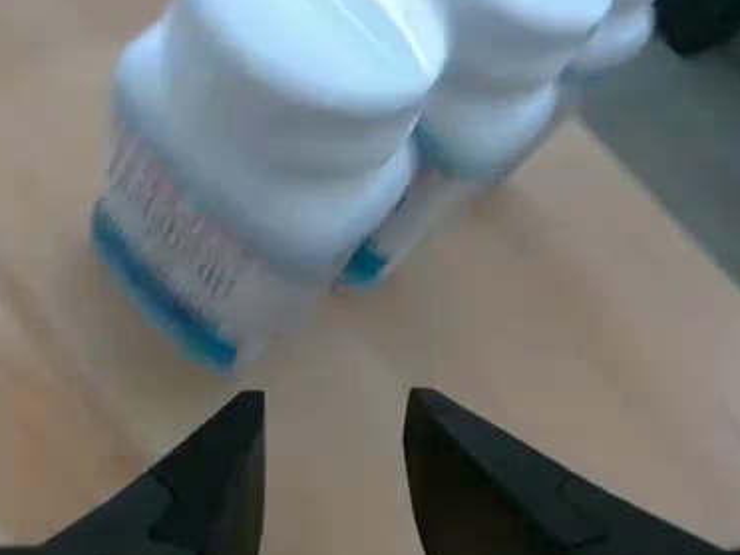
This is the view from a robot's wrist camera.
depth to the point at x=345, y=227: 11 cm
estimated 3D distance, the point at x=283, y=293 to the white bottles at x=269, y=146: 3 cm
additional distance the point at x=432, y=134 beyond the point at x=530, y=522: 6 cm
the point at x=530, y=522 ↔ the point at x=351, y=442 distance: 9 cm
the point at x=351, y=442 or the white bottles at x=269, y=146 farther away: The point at x=351, y=442
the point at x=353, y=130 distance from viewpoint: 9 cm
